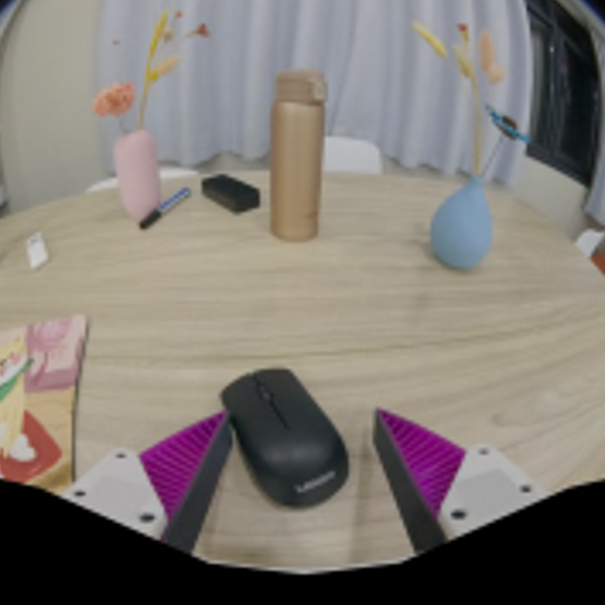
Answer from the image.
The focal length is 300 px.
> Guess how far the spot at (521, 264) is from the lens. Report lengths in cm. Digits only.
40.1
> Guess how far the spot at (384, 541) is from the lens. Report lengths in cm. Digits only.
13.5
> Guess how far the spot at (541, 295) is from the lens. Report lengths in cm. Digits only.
34.2
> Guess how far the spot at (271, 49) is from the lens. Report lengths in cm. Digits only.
64.4
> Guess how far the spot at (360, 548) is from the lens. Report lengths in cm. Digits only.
13.3
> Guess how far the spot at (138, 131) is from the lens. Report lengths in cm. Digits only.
33.8
